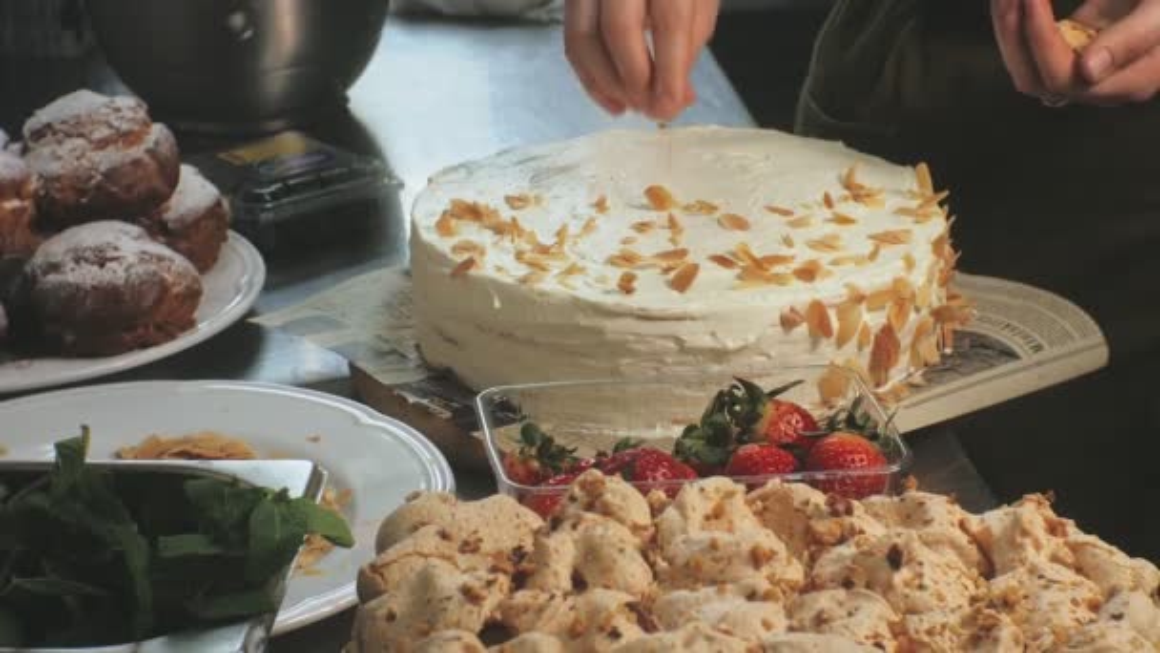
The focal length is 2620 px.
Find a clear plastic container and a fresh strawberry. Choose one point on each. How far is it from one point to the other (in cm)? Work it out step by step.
Clear plastic container: at (668, 422), depth ≈ 120.3 cm
Fresh strawberry: at (645, 466), depth ≈ 108.2 cm
Gap across the image ≈ 1.9 cm
Depth gap = 120.3 - 108.2 = 12.1 cm
Distance = sqrt(gap across the image^2 + depth gap^2) = sqrt(1.9^2 + 12.1^2) = 12.2 cm
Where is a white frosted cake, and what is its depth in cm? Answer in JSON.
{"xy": [682, 258], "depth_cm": 132.8}
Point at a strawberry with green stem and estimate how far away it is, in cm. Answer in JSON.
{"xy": [538, 457], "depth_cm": 113.6}
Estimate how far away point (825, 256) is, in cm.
133.9
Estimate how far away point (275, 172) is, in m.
1.635
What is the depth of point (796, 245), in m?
1.352
